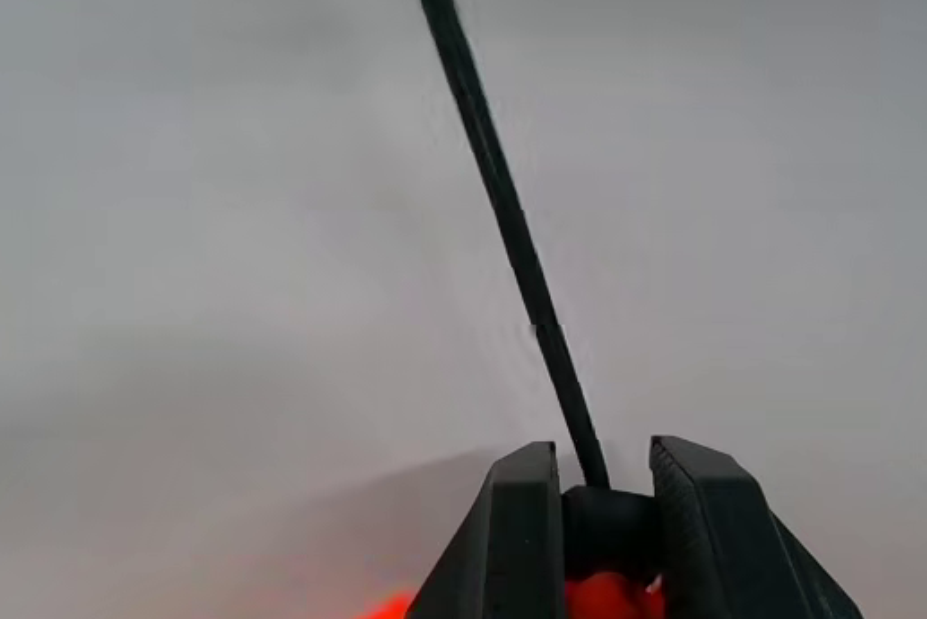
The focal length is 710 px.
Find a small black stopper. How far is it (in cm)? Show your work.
Position in the image: (608, 524)
Endpoints: (611, 490), (611, 571)
Span in pixels = 571 - 490 = 81 px
Real span ≈ 1.0 cm
Depth = focal length · real span / span in pixels = 710 · 1.0 / 81 = 8.8 cm
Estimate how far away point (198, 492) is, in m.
0.10
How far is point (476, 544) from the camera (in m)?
0.07
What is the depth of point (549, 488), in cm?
7.9
